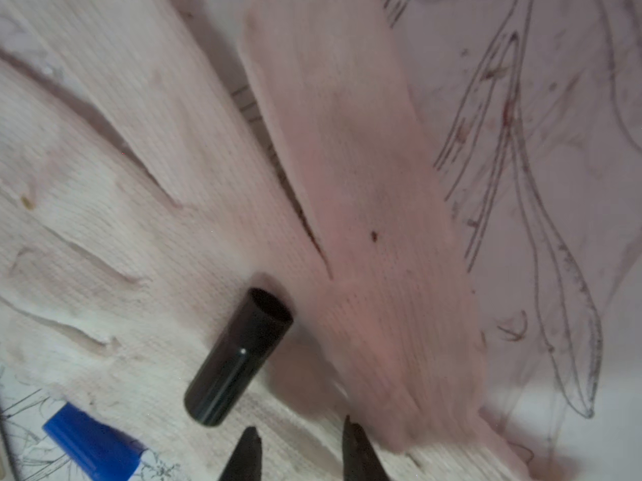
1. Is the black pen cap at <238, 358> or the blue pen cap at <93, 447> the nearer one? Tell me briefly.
The closer one is the black pen cap.
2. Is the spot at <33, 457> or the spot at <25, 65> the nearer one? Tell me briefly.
The closer one is the spot at <25, 65>.
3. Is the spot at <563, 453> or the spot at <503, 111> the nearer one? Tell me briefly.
The closer one is the spot at <503, 111>.
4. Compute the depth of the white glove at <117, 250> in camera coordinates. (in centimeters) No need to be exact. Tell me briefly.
The camera is 10 cm from the white glove at <117, 250>.
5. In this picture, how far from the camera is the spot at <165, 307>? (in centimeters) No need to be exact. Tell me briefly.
Somewhere near 10 cm.
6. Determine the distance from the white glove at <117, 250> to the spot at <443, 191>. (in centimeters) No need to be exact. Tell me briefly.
About 9 cm apart.
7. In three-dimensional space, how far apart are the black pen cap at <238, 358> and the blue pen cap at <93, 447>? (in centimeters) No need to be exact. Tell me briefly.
Approximately 8 cm.
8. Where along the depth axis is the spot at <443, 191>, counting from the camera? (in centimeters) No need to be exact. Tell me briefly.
9 cm.
